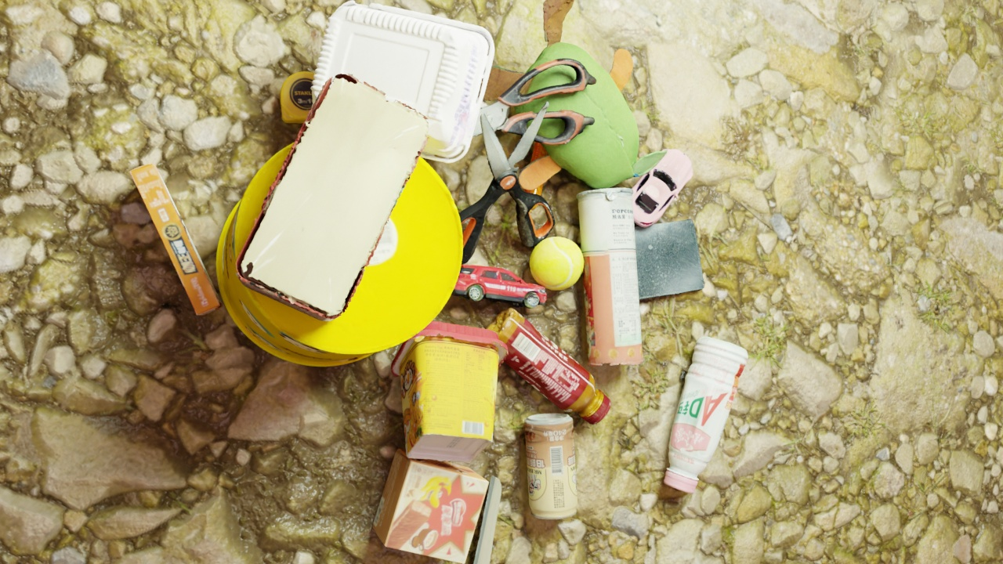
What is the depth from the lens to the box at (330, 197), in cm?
53.0
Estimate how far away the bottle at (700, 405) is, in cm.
92.9
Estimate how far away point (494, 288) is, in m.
0.829
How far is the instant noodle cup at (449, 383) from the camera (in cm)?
77.9
